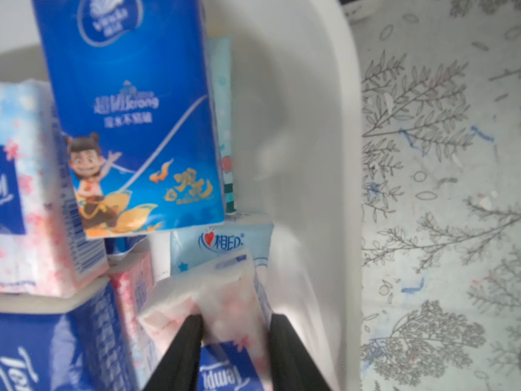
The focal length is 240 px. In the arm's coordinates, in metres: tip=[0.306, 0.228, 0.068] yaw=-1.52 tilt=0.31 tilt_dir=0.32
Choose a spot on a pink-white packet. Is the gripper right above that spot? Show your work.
Pink-white packet: pixel (216, 295)
Where the gripper would land: (237, 327)
Error right in the image ~ -0.007 m
Error up in the image ~ 0.017 m
Image right, in the arm's axes = (cos(yaw), sin(yaw)) = (cos(-1.52), sin(-1.52)) = (0.051, -0.999)
Image up, in the arm's axes = (-sin(yaw), cos(yaw)) = (0.999, 0.051)
Move = error right * image right + error up * image up = -0.007 * (0.051, -0.999) + 0.017 * (0.999, 0.051) = (0.017, 0.008) m
Target = tip + move = (0.306, 0.228) + (0.017, 0.008) = (0.323, 0.236) m
Length of the move = sqrt(0.017**2 + 0.008**2) = 0.019 m
Lined up (within 0.02 m)? 0.019 < 0.02, so yes
